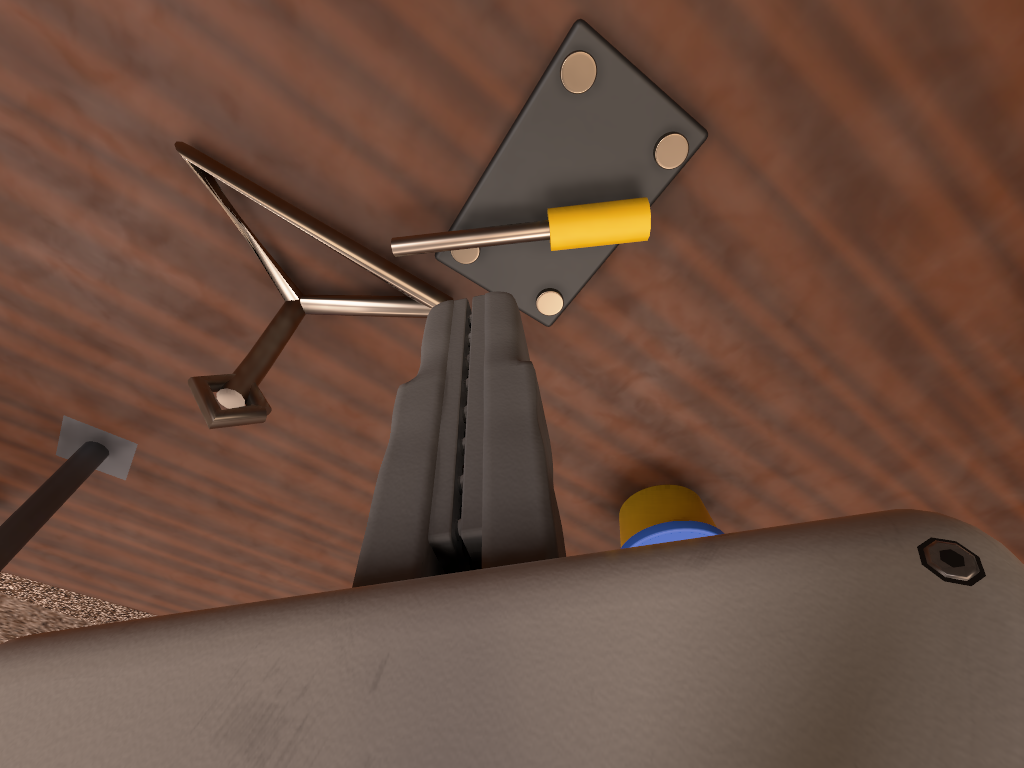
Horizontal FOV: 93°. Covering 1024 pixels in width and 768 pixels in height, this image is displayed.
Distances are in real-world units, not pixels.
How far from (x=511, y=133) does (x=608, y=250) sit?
0.096 meters

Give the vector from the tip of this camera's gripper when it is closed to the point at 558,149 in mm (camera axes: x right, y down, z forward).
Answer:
(37, -114, 147)

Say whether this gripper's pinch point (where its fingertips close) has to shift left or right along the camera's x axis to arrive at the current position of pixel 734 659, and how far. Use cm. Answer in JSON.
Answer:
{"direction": "right", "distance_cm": 2.7}

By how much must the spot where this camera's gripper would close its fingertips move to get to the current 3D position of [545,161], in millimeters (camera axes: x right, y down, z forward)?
(29, -109, 151)

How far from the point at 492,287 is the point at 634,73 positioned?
0.151m

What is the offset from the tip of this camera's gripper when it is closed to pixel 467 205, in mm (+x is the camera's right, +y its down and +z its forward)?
(-19, -89, 167)

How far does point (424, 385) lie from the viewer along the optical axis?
3.74 inches

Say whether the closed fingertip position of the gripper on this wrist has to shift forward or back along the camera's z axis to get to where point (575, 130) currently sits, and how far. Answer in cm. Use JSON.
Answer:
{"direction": "forward", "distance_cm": 14.0}

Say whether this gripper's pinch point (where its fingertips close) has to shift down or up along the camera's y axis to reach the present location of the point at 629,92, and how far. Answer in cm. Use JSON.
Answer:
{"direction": "up", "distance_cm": 13.8}

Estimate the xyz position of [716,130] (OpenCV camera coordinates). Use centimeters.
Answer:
(12.2, -15.1, 29.1)

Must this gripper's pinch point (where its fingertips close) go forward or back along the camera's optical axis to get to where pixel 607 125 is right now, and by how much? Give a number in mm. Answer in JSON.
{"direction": "forward", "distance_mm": 139}

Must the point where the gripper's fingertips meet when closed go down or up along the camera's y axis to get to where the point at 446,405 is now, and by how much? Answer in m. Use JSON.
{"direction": "down", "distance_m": 0.029}

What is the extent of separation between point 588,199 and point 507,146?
59mm

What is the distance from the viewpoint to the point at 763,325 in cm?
37.1

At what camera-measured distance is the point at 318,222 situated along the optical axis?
31.7 cm

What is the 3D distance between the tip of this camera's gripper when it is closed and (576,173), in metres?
0.192

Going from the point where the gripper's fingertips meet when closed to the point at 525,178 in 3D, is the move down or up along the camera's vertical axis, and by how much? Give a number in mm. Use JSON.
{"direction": "up", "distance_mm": 101}

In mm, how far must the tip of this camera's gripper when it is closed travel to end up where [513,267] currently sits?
199

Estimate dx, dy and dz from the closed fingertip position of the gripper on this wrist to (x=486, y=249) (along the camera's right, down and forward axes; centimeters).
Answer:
(-0.8, -6.5, 18.4)

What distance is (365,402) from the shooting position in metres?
0.418
